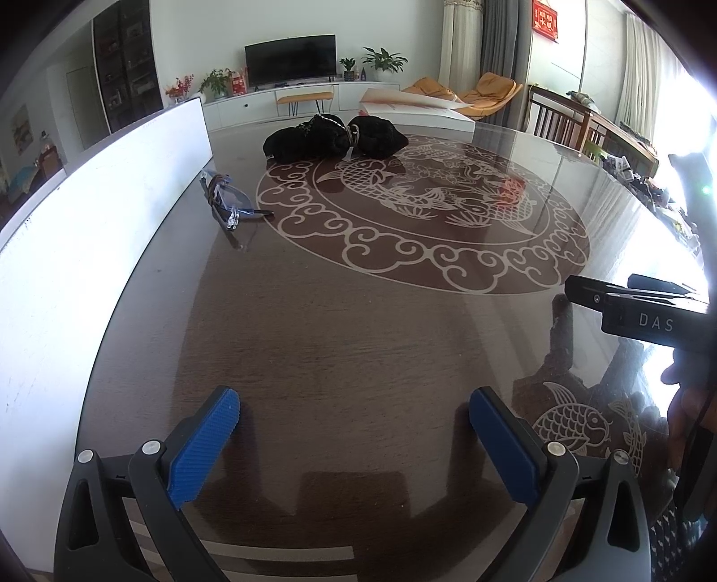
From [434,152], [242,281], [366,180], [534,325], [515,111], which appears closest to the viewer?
[534,325]

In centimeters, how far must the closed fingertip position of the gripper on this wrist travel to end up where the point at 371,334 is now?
2.7

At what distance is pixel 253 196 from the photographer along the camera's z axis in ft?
0.780

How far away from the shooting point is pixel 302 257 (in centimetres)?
17.9

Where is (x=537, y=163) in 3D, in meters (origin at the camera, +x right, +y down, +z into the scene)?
(0.313, -0.249, 0.340)

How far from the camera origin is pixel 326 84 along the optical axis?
6.473 feet

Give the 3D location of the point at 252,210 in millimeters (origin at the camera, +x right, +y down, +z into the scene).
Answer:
(-80, -81, 204)

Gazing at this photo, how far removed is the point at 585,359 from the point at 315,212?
0.740ft

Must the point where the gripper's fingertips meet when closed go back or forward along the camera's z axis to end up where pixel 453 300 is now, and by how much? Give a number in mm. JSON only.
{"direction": "forward", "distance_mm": 24}

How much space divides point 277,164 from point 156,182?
142 mm

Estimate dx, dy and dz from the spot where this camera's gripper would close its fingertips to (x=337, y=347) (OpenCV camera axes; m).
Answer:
(-0.007, -0.017, 0.007)

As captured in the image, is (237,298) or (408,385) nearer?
(408,385)

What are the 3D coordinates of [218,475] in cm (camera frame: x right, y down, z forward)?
(-5.8, 7.3, 9.6)

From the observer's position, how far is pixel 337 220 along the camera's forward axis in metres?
0.206

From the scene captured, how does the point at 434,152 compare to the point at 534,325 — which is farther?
the point at 434,152

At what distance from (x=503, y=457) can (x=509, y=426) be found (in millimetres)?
11

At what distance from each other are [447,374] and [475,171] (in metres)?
0.272

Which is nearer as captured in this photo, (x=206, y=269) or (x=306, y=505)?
(x=306, y=505)

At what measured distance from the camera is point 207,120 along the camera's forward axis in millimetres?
2031

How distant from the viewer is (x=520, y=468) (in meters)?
0.062

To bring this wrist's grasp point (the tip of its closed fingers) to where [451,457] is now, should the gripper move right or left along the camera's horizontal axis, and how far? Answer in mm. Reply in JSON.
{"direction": "right", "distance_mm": 43}

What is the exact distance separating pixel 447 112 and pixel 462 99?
75.63 inches

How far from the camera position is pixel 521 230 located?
20.4 cm

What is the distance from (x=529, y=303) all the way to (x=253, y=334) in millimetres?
169

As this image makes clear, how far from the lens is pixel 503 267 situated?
17.3 cm

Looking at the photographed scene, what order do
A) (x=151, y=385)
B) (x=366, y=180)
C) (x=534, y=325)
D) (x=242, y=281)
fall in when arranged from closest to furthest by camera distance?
(x=151, y=385) → (x=534, y=325) → (x=242, y=281) → (x=366, y=180)

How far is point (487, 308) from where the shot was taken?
0.151 m
